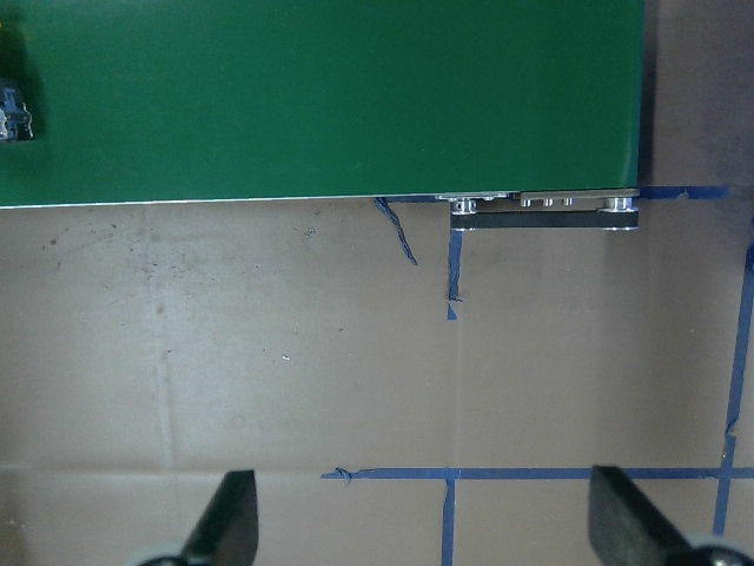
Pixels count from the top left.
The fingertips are 30 centimeters off the tabletop.
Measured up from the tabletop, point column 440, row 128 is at 7 centimeters.
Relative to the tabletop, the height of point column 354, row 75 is 7 centimeters.
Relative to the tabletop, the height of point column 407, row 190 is 7 centimeters.
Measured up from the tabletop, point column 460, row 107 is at 7 centimeters.
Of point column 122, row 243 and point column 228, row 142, point column 228, row 142 is higher.
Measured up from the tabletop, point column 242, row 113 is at 7 centimeters.
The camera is 44 centimeters above the tabletop.
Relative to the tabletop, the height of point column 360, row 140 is 7 centimeters.
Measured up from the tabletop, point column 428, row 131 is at 7 centimeters.
